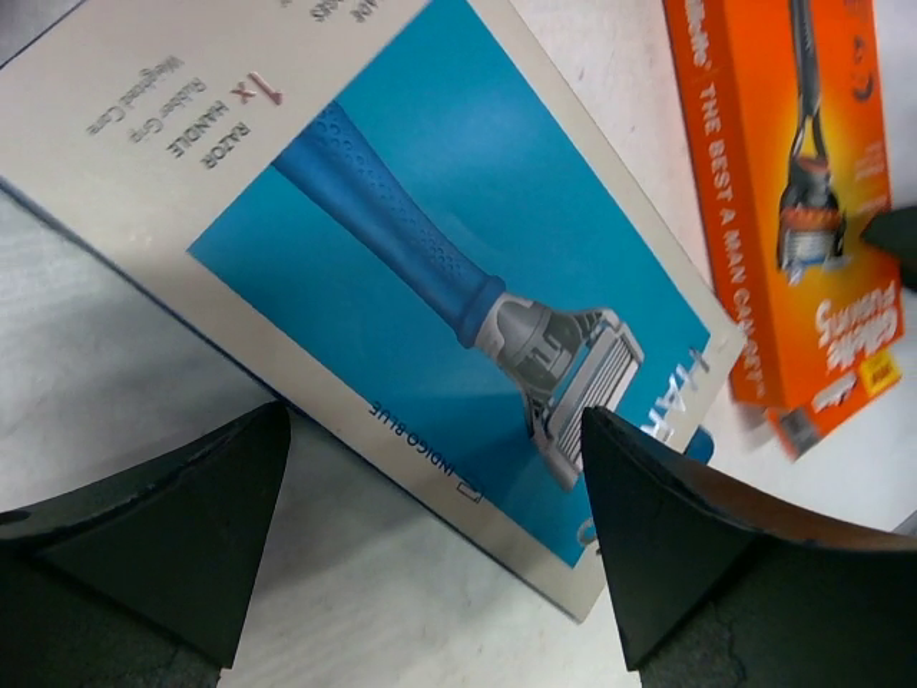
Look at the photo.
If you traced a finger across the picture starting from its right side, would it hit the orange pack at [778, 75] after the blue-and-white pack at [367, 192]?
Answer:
No.
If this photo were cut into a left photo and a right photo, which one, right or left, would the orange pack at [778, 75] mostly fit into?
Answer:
Right.
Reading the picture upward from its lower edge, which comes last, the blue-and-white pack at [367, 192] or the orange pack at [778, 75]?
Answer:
The orange pack.
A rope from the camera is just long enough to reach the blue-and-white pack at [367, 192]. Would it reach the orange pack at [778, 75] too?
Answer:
No.
